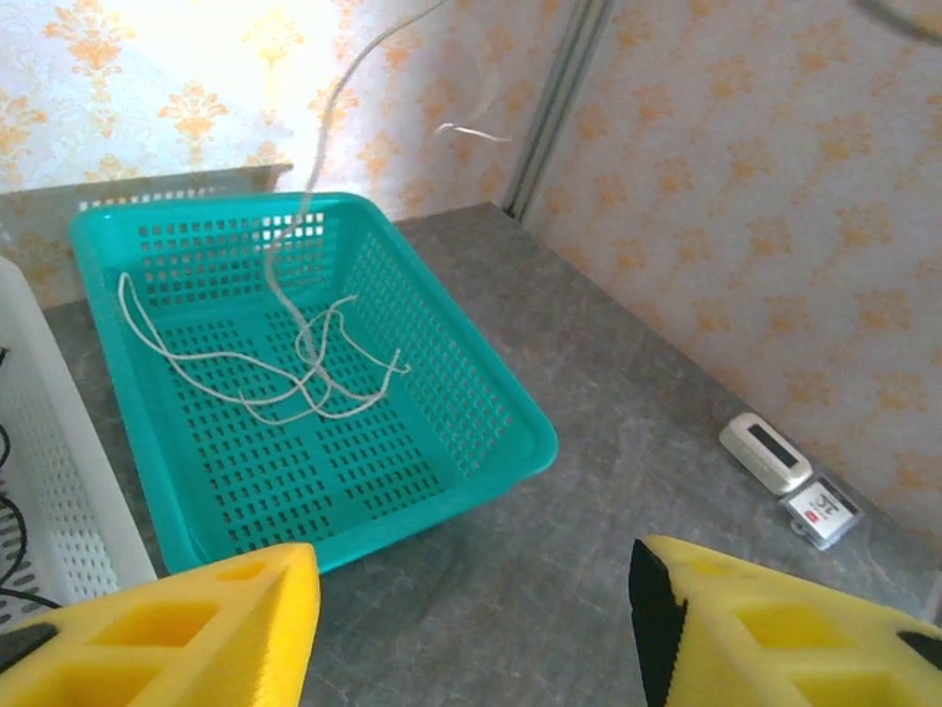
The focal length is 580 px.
the teal plastic basket @ (x=537, y=435) sideways distance from gripper	Right: 0.048 meters
estimated depth of the teal plastic basket @ (x=537, y=435)	0.423 meters
the white latticed basket @ (x=61, y=472) lateral side	Left
